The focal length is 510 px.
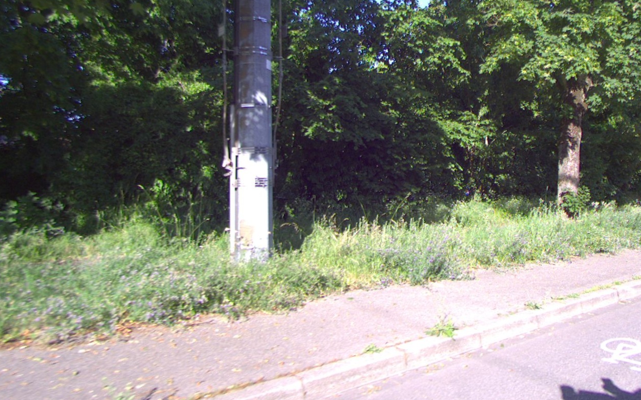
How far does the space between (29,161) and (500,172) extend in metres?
14.6

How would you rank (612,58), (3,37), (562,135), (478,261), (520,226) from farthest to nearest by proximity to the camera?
(562,135) → (612,58) → (3,37) → (520,226) → (478,261)

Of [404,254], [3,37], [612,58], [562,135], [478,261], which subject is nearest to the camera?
[404,254]

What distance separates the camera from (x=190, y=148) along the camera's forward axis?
11.6m

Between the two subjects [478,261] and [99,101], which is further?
[99,101]

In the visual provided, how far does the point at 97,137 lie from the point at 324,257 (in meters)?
7.67

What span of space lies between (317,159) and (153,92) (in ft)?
14.4

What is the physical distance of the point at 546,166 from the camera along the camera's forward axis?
57.5ft

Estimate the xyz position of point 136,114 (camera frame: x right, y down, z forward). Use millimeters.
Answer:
(-4382, -1977, 12564)

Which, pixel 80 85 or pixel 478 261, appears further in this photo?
pixel 80 85

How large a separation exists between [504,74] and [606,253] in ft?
27.4

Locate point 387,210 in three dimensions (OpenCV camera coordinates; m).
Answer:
(1.90, 0.29, 14.32)

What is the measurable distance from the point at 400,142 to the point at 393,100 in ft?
3.93

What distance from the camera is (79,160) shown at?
466 inches

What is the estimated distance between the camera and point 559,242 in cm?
883

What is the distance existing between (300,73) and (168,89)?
3412 mm

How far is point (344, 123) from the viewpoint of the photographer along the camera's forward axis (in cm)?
1204

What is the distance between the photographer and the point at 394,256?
22.6 feet

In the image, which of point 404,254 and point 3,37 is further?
point 3,37

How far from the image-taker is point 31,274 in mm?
5829

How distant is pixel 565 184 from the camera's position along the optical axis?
11.9m

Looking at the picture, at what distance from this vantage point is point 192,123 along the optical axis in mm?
11342

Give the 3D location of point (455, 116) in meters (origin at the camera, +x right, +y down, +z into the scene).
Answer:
(4.63, -2.75, 17.03)
